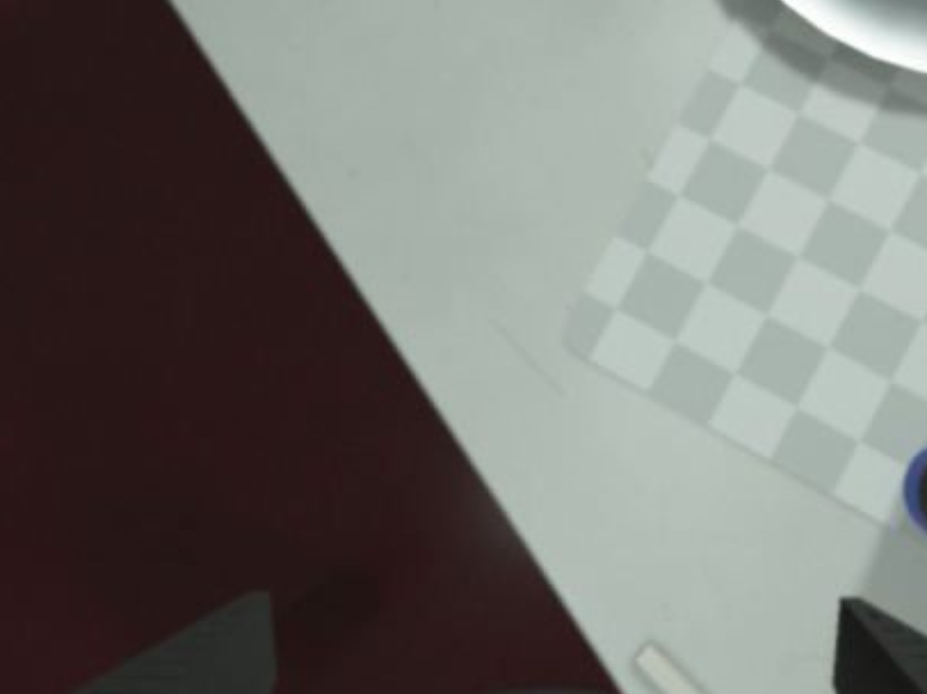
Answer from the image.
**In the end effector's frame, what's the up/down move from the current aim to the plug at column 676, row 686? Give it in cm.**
14.9 centimeters down

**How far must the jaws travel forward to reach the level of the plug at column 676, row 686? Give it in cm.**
16.8 centimeters

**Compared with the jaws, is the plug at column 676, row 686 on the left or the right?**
right

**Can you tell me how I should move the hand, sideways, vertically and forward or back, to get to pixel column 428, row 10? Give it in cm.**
6.3 centimeters left / 14.8 centimeters up / 28.3 centimeters forward

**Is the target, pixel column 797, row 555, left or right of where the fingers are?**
right

